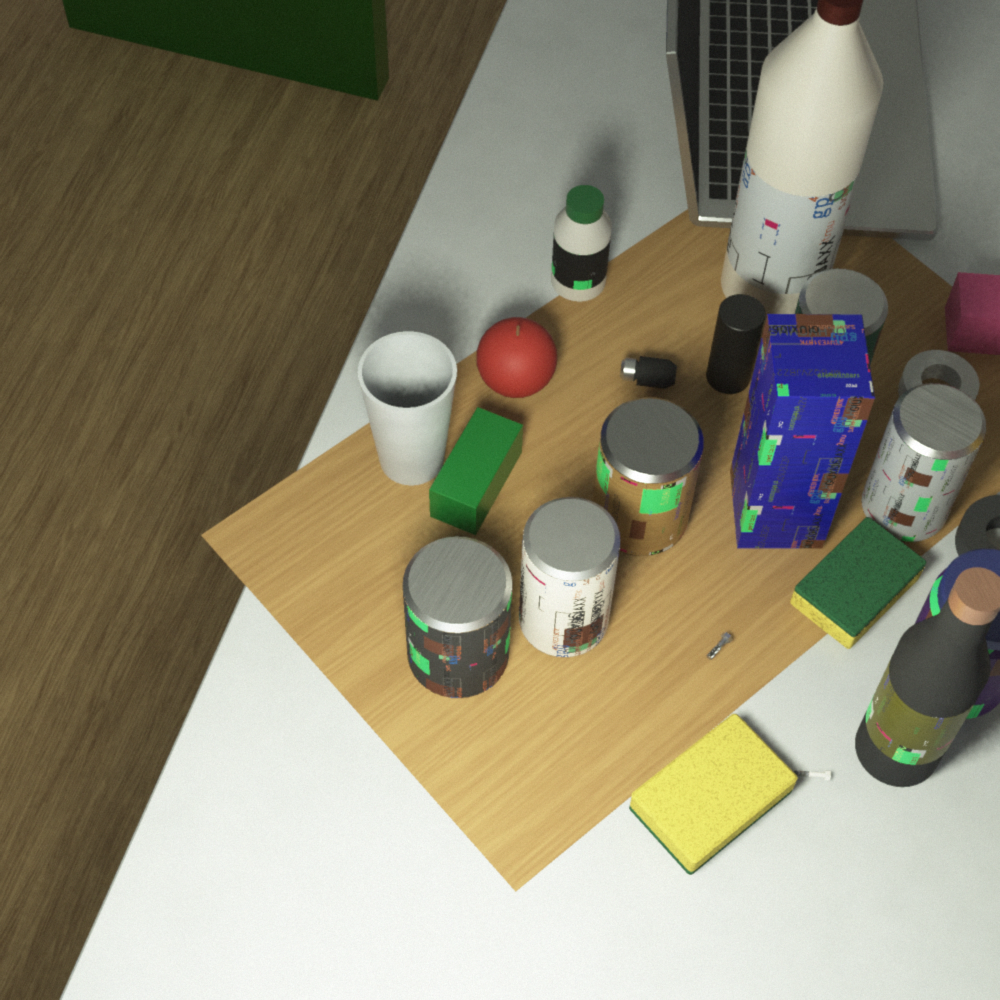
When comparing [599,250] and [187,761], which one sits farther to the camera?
[599,250]

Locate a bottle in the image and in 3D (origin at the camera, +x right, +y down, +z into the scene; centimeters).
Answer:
(802, 157), at (22.0, -25.0, 123.1)

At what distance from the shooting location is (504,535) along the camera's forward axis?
1.284 m

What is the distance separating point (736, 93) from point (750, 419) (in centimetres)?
42.9

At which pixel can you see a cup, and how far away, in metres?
(408, 384), 1.284 metres

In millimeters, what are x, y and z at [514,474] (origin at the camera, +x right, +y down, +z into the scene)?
(11, -20, 1314)

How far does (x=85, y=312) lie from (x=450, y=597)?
1.511 metres

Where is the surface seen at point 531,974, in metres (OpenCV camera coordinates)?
(0.021, 0.311, 1.107)

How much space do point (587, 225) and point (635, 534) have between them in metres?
0.262

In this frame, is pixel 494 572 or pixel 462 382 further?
pixel 462 382

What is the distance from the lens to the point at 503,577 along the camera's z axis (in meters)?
1.139

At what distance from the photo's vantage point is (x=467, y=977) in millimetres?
1106

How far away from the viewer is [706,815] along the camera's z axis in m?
1.140

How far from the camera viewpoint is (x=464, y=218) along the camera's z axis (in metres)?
1.452

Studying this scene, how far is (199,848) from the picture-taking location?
114.9 cm

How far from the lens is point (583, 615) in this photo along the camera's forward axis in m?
1.174

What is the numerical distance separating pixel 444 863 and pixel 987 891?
0.368 metres

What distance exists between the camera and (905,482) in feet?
4.009

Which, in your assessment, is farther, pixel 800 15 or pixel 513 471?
pixel 800 15
